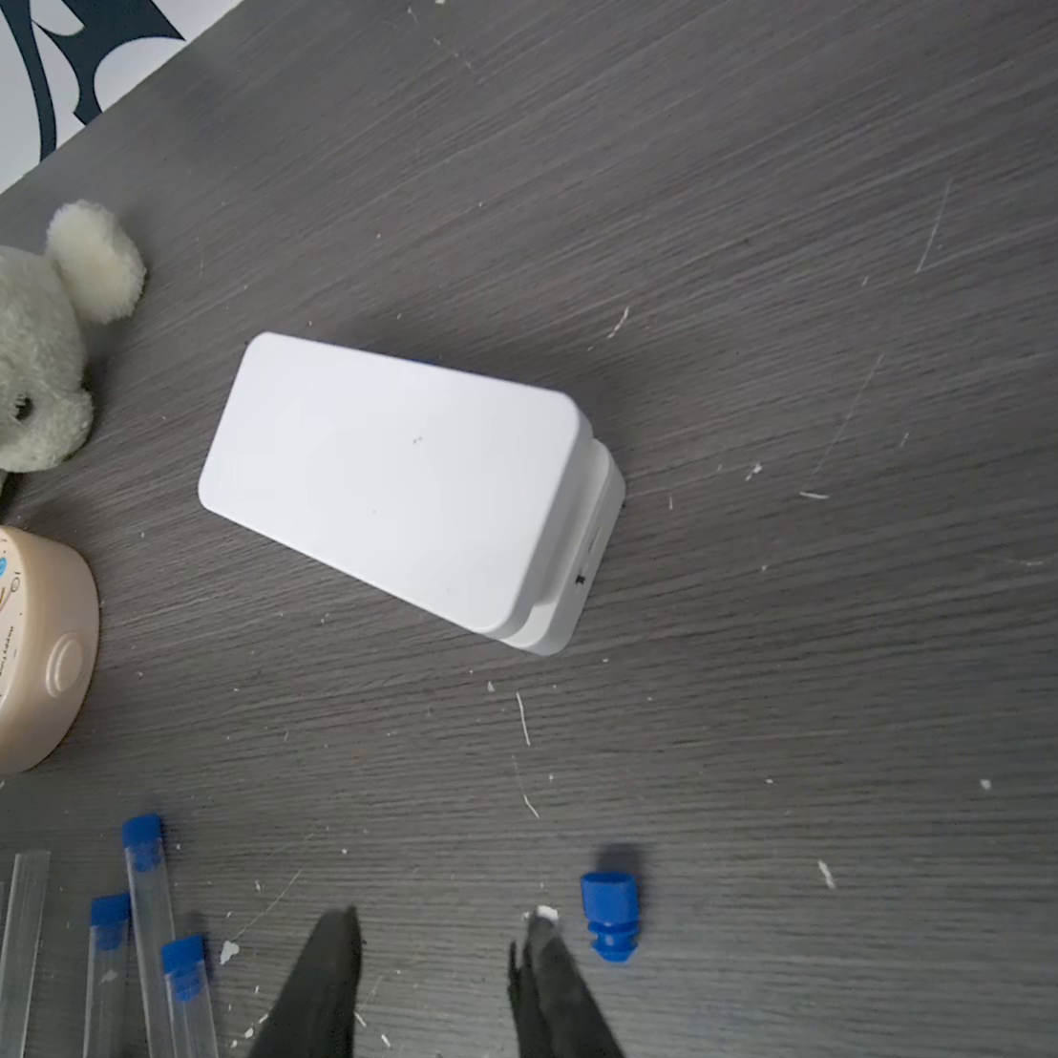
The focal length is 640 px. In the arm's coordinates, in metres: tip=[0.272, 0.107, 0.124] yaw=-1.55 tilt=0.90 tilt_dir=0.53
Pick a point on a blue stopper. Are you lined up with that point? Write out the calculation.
Blue stopper: pixel (613, 900)
Where the gripper would land if lowered vertically: (664, 863)
Error right in the picture ≈ -0.011 m
Error up in the picture ≈ -0.009 m
Picture right, in the arm's axes = (cos(yaw), sin(yaw)) = (cos(-1.55), sin(-1.55)) = (0.021, -1.000)
Picture up, in the arm's axes = (-sin(yaw), cos(yaw)) = (1.000, 0.021)
Move = error right · picture right + error up · picture up = -0.011 · (0.021, -1.000) + (-0.009) · (1.000, 0.021) = (-0.009, 0.011) m
Target = tip + move = (0.272, 0.107) + (-0.009, 0.011) = (0.263, 0.118) m
Distance to move = √((-0.009)² + 0.011²) = 0.014 m
Lined up (within 0.02 m)? 0.014 < 0.02, so yes
